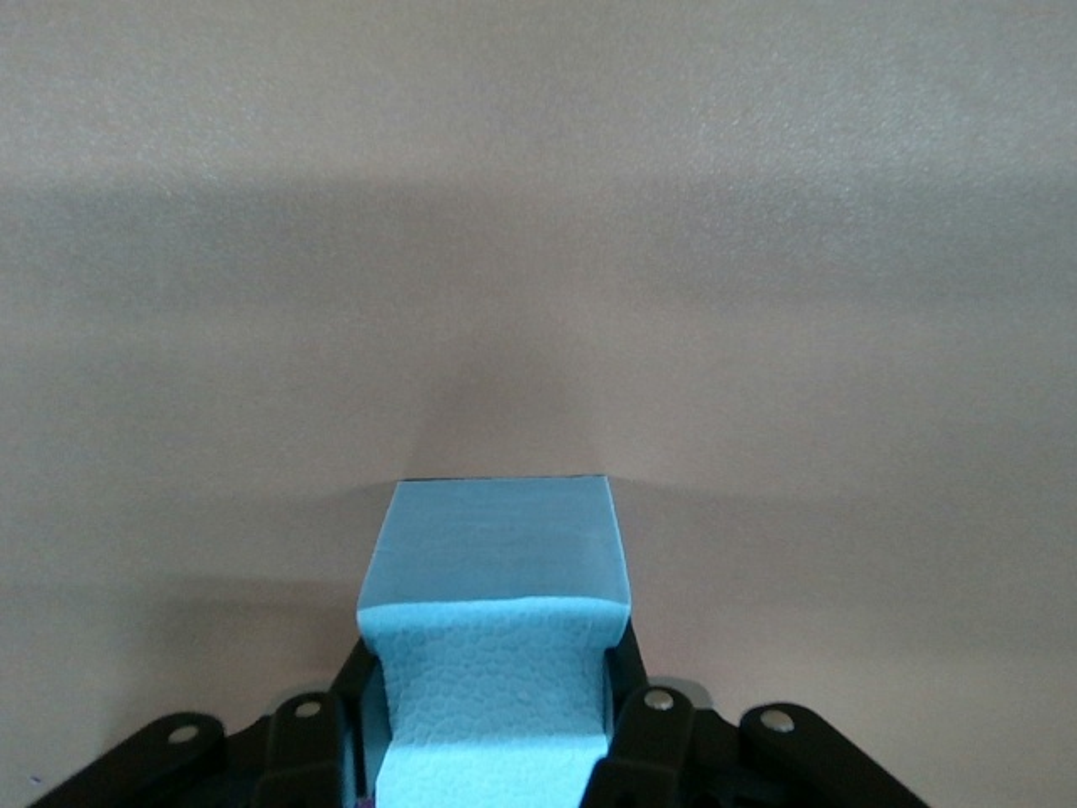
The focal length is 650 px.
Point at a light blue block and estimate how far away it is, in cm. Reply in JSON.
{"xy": [495, 596], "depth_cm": 12.8}
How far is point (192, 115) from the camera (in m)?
0.16
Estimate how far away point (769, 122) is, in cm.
16.0
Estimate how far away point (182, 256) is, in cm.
16.9
